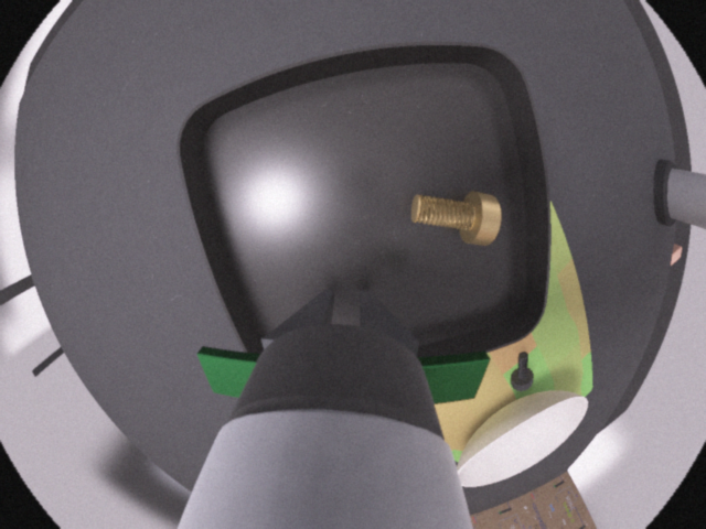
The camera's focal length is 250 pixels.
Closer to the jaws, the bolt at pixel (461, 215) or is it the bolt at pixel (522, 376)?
bolt at pixel (461, 215)
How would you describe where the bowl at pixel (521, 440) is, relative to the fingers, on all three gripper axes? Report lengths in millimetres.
234 right, then 230 down, then 4 back
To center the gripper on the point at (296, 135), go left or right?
left
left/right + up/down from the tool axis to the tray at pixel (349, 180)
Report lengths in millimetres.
1 right, then 70 up
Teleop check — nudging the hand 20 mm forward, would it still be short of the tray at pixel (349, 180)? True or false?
false
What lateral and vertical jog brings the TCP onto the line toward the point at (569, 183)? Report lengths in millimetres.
177 right, then 85 up
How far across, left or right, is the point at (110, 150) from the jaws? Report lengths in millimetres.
218 left
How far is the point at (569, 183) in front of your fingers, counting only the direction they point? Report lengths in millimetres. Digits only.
13
